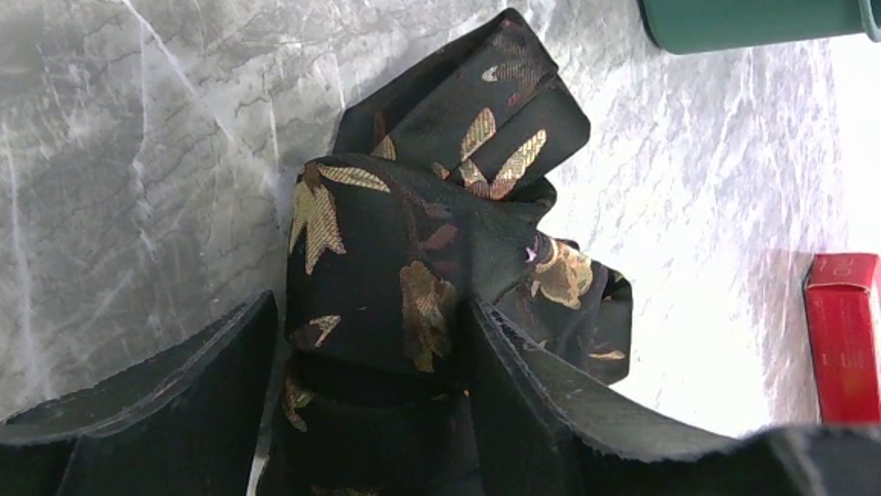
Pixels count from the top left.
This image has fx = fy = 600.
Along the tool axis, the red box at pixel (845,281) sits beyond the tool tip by 176 mm.
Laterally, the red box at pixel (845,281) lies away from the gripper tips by 338 mm to the right.
